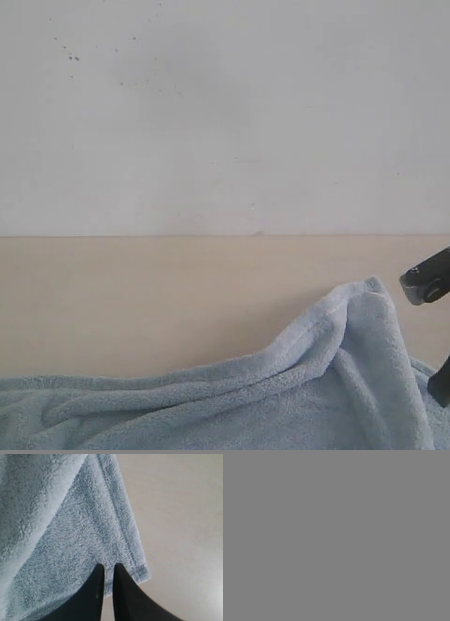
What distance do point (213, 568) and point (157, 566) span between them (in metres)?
0.08

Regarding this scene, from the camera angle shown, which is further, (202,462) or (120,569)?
(202,462)

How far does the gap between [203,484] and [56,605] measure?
0.21 m

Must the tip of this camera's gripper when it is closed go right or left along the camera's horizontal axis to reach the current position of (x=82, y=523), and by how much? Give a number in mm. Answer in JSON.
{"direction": "left", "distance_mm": 28}

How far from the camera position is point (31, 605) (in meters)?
0.18

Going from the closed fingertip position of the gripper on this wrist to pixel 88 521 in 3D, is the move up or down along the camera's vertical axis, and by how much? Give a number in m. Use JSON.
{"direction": "up", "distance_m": 0.041}

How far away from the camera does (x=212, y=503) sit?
210 millimetres

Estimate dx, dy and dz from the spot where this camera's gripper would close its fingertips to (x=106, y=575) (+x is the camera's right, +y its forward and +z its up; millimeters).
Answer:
(-4, 73, -18)

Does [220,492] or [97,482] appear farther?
[220,492]

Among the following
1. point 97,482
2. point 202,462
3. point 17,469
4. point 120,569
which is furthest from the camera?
point 202,462

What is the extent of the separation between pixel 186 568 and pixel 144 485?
0.396 feet

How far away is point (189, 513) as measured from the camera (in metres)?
0.20

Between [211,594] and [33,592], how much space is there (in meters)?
0.23

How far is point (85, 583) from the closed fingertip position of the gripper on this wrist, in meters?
0.03

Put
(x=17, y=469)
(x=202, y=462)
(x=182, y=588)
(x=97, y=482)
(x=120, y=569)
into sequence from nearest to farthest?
(x=120, y=569), (x=17, y=469), (x=97, y=482), (x=202, y=462), (x=182, y=588)

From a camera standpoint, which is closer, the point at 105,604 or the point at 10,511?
the point at 10,511

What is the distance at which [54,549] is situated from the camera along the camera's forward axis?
0.566ft

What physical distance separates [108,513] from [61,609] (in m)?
0.12

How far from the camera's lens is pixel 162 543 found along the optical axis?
0.668ft

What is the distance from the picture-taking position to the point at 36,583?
0.573 ft

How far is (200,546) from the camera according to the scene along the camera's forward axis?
219 mm

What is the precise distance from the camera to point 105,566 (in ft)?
0.63

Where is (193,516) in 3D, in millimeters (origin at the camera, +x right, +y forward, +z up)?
(99, 206, 16)

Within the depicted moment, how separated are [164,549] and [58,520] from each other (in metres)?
0.13

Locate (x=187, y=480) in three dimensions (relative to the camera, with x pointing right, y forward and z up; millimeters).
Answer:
(86, 194, 56)

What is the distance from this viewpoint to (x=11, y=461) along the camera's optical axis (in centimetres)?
14.6

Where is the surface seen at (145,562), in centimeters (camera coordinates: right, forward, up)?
(4.2, 20.4, -3.9)
